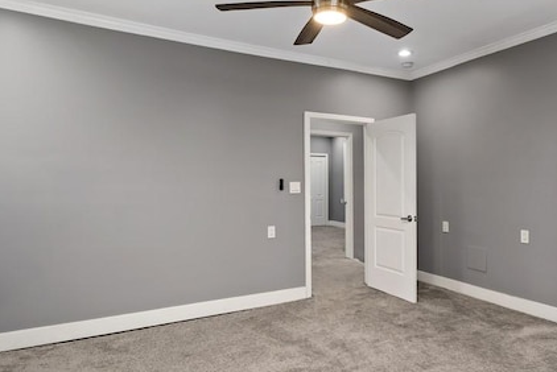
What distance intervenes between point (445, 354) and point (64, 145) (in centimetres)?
344

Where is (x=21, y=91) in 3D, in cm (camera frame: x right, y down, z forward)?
(-198, -74, 352)

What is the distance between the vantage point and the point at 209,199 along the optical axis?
409 centimetres

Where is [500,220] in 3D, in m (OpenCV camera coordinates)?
(2.28, 0.36, 3.93)

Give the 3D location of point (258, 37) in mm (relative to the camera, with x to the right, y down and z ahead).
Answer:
(-180, -1427, 4010)

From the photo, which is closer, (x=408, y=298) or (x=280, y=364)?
(x=280, y=364)

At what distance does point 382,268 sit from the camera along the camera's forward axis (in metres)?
4.65

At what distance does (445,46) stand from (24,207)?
4084 millimetres

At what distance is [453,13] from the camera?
3.28 m

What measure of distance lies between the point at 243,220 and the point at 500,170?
268cm

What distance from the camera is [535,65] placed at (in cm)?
358

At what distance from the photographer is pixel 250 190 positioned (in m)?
4.26

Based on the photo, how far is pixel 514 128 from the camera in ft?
12.4

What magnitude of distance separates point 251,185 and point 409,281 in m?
1.95

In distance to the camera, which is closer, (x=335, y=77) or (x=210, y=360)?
(x=210, y=360)

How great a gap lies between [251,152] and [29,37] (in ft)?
6.58

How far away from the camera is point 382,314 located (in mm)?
3837

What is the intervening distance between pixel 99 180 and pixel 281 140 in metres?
1.74

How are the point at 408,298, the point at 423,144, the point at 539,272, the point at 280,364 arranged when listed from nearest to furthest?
the point at 280,364 → the point at 539,272 → the point at 408,298 → the point at 423,144

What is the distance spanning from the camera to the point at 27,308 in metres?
3.51

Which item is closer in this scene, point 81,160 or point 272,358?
point 272,358

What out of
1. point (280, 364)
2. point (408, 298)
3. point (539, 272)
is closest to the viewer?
point (280, 364)

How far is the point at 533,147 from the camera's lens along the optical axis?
361 centimetres
